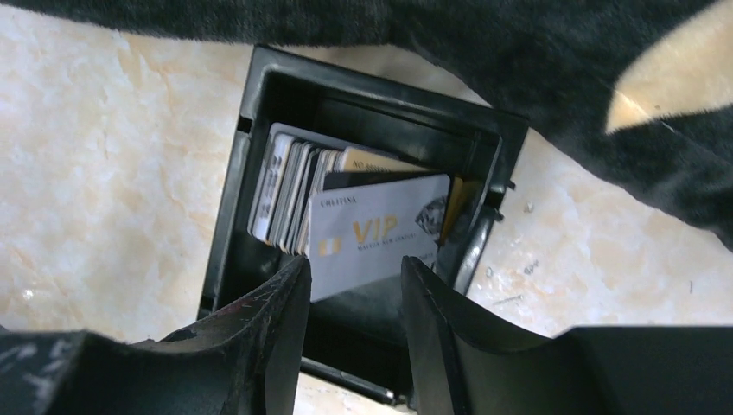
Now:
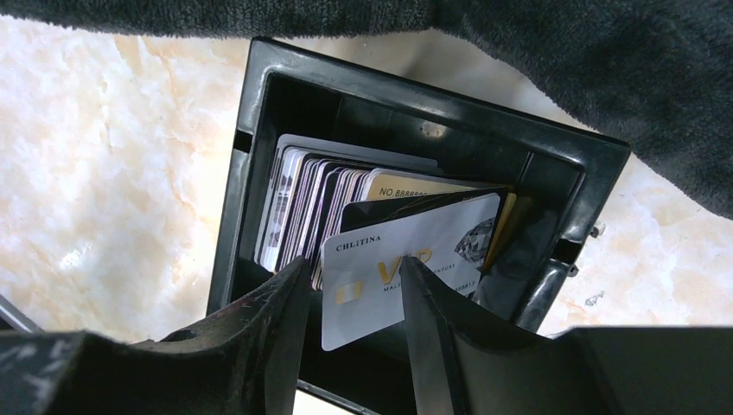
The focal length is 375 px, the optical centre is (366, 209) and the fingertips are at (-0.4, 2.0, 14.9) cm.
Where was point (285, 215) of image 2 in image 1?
[275, 190]
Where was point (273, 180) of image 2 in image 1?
[266, 160]
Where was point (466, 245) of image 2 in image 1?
[424, 217]
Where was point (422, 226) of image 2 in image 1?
[388, 195]
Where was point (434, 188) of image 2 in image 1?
[396, 166]
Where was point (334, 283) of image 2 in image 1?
[318, 235]
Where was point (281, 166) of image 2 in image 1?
[273, 148]
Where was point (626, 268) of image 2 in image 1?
[553, 239]
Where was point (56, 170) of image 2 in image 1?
[50, 176]
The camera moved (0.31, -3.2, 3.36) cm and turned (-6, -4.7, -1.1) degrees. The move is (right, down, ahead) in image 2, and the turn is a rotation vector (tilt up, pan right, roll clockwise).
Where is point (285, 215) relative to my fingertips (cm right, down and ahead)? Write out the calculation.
Match in image 1: (275, 190)
Lens distortion: small
With the camera's turn undone = (275, 190) rotated by (6, 4.7, 1.1) degrees = (307, 149)
Disparity in y = 149 - 215 = -66 px
Pixels from centre = 149 - 209 = -60 px
Depth = (focal length * move down - pixels from centre * move ahead) / disparity = (375 * (-3.2) - (-60) * 3.36) / (-66) = (-1200 - (-201.6)) / (-66) = -998.4 / (-66) = 15.1 cm
Right of the camera = (x - centre x) * depth / focal length = (285 - 366) * 15.1 / 375 = -3.3 cm
Down from the camera = (y - centre y) * depth / focal length = (215 - 209) * 15.1 / 375 = 0.2 cm
From the fingertips = (right, down, depth) - fingertips = (-3.3, 0.2, 15.1) - (-0.4, 2.0, 14.9) = (-2.9, -1.8, 0.2) cm
Between the fingers? no
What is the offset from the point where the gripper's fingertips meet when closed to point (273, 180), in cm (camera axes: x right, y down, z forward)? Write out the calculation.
Match in image 1: (266, 160)
Lens distortion: small
With the camera's turn undone = (266, 160) rotated by (6, 4.7, 1.1) degrees = (298, 119)
Disparity in y = 119 - 180 = -61 px
Pixels from centre = 119 - 209 = -90 px
Depth = (focal length * move down - pixels from centre * move ahead) / disparity = (375 * (-3.2) - (-90) * 3.36) / (-61) = (-1200 - (-302.4)) / (-61) = -897.6 / (-61) = 14.7 cm
Right of the camera = (x - centre x) * depth / focal length = (273 - 366) * 14.7 / 375 = -3.6 cm
Down from the camera = (y - centre y) * depth / focal length = (180 - 209) * 14.7 / 375 = -1.1 cm
From the fingertips = (right, down, depth) - fingertips = (-3.6, -1.1, 14.7) - (-0.4, 2.0, 14.9) = (-3.2, -3.1, -0.2) cm
Between the fingers? no
